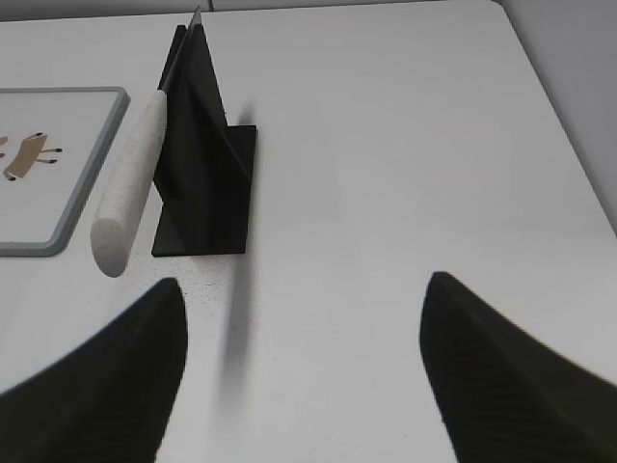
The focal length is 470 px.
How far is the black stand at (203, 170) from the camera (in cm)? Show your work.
Actual span ≈ 17.2 cm
Endpoints: (198, 254), (211, 62)
Span in pixels = √((211 − 198)² + (254 − 62)²) = 192 px
Depth = focal length × actual span ÷ span in pixels = 470 × 17.2 ÷ 192 = 42.1 cm
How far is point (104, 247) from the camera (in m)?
0.238
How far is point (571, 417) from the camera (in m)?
0.063
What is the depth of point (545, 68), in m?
0.529
